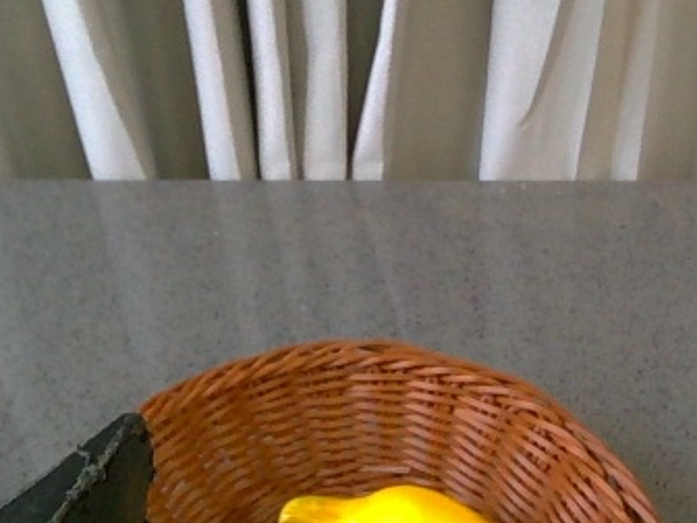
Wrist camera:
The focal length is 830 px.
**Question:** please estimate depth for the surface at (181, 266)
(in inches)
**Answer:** 22.4

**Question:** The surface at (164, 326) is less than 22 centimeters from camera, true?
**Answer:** no

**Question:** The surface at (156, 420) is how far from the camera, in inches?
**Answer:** 14.0

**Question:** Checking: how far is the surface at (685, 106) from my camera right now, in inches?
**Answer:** 23.6

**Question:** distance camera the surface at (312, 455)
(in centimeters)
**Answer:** 38.1

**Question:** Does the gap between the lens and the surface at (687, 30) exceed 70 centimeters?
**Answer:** no

